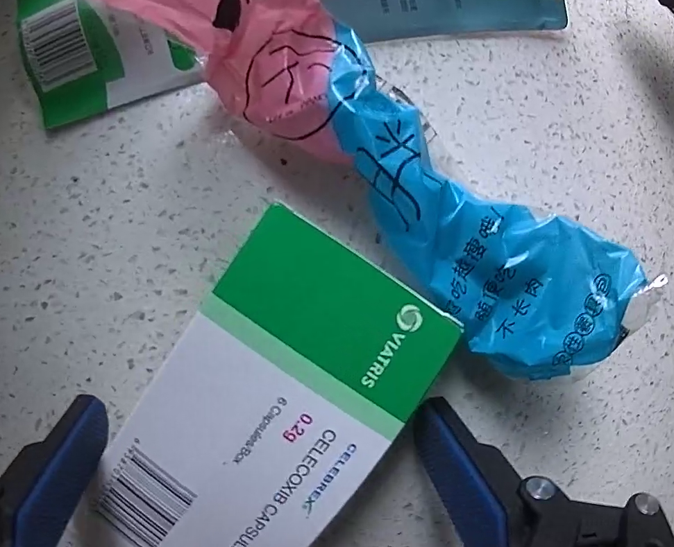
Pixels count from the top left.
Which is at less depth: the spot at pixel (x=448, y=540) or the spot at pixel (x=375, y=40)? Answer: The spot at pixel (x=448, y=540).
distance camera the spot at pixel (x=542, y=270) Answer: 10.1 centimeters.
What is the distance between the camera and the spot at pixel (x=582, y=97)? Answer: 14.4 centimeters.
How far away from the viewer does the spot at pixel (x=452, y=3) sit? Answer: 13.4 centimeters.
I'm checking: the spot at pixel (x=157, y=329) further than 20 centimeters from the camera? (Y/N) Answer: N.
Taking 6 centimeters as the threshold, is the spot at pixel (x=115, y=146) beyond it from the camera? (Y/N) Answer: Y.
